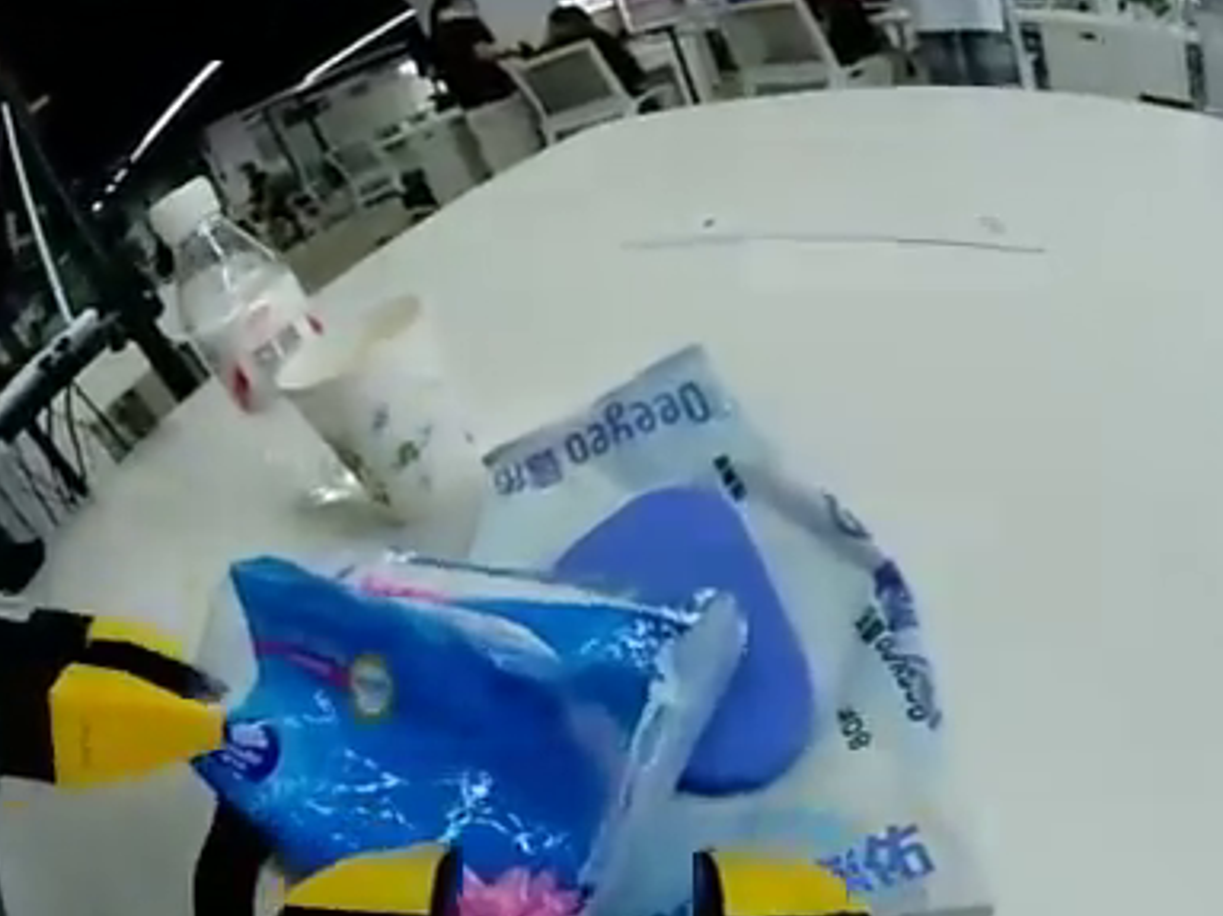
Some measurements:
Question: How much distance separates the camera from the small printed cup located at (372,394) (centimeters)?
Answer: 24.5 cm

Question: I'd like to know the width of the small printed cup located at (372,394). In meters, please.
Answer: 0.055 m

